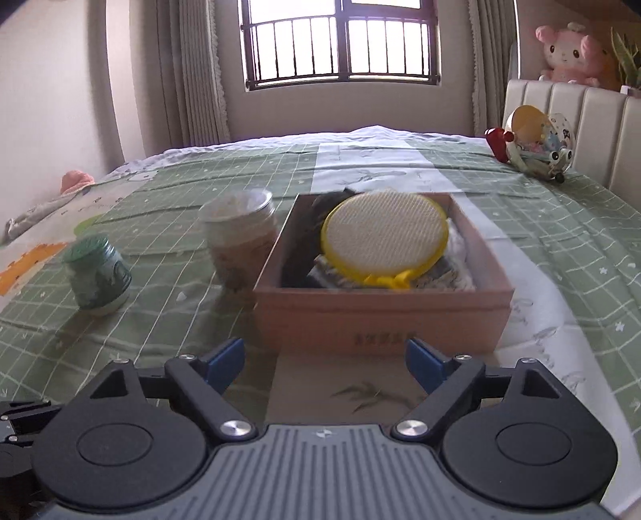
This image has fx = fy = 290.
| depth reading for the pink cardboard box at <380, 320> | 21cm |
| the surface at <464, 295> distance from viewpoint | 19cm |
